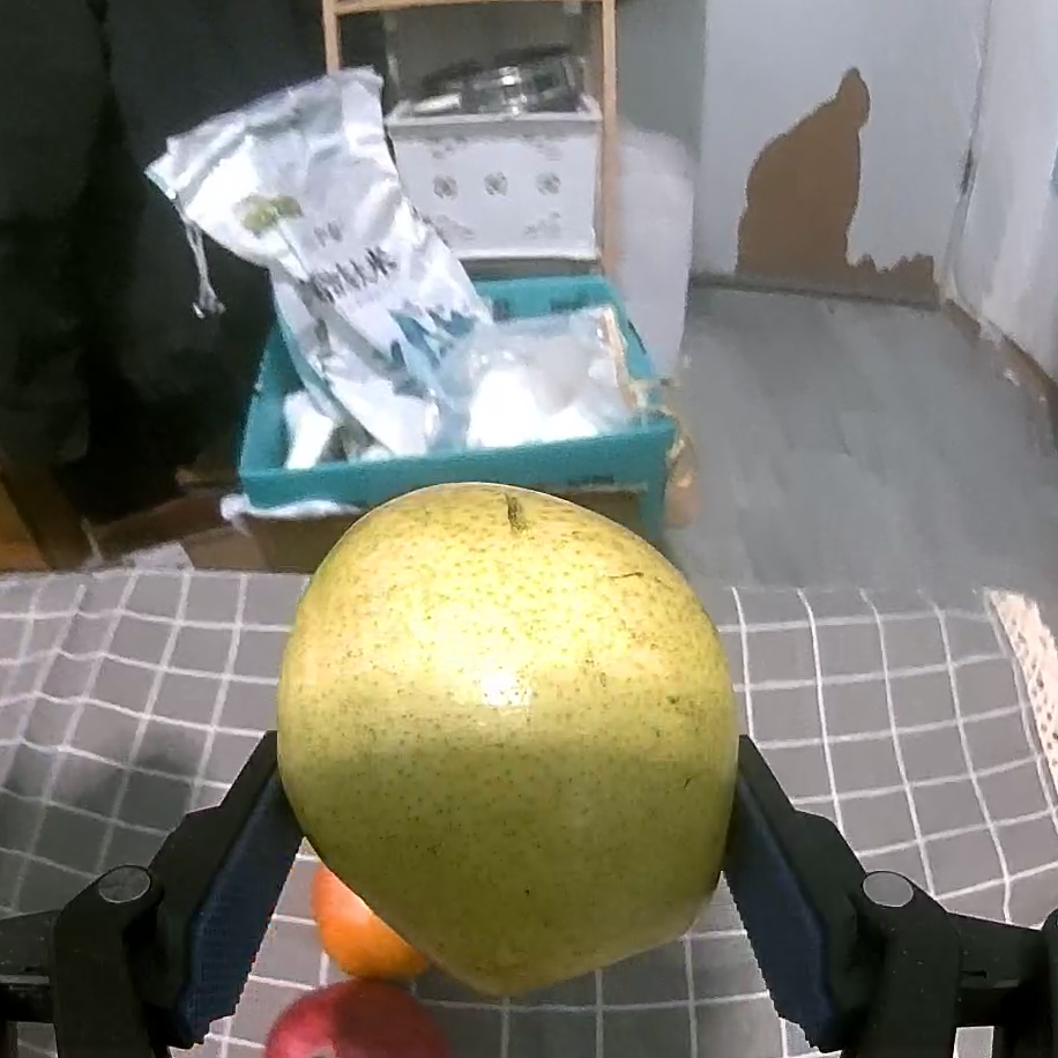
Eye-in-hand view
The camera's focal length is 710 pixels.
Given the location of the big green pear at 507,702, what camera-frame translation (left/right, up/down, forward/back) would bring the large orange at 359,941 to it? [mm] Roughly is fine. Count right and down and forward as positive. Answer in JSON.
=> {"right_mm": 55, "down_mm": -124, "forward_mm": -152}
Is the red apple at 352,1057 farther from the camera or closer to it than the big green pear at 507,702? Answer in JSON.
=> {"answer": "farther"}
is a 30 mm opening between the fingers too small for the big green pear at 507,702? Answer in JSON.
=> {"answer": true}
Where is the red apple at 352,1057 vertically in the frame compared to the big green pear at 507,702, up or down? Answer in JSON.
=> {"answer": "down"}
